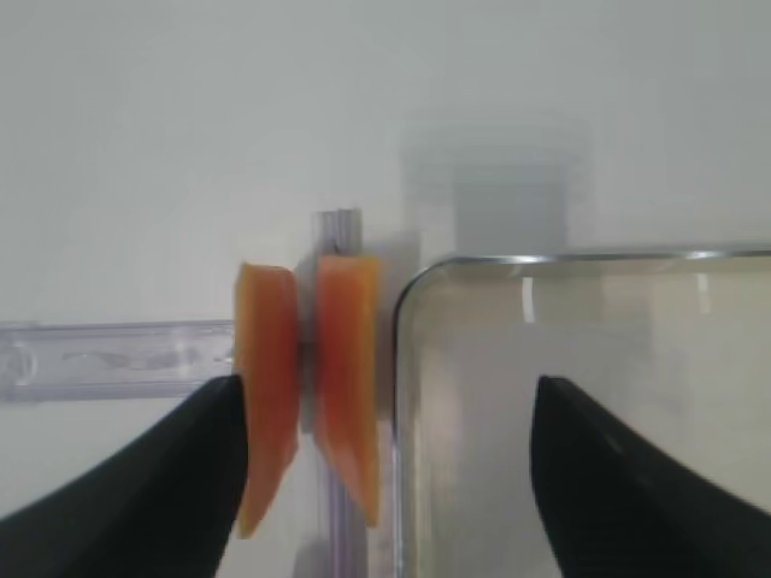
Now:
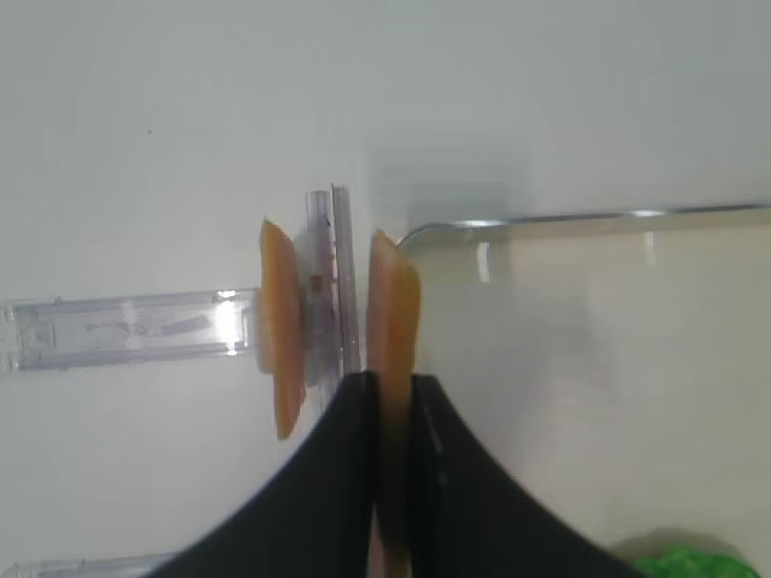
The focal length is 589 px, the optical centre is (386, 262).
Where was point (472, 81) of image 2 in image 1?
[515, 86]
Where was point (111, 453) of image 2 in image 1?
hidden
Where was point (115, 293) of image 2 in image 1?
[94, 319]
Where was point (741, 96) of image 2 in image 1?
out of view
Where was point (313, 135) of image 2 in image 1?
[323, 146]
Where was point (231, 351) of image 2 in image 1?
hidden
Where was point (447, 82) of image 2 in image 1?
[484, 86]
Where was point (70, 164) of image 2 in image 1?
[50, 172]
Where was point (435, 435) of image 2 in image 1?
on the gripper
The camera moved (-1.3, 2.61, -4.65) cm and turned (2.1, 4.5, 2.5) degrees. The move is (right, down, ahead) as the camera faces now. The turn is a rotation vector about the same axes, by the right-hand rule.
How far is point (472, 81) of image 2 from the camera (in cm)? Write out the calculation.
Same point in image 1: (515, 86)
Lens distortion: small
With the camera's turn undone = (515, 86) rotated by (-2.1, -4.5, -2.5) degrees = (459, 107)
Parallax in y = 107 - 81 = 26 px
Pixels from centre = 107 - 262 = -155 px
Depth = (focal length * move down - pixels from centre * move ahead) / parallax = (589 * 2.61 - (-155) * (-4.65)) / 26 = (1537.29 - 720.75) / 26 = 816.54 / 26 = 31.4 cm
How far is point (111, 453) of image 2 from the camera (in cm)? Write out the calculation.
Same point in image 1: hidden, so can't triangulate
Depth ≈ 30.8 cm
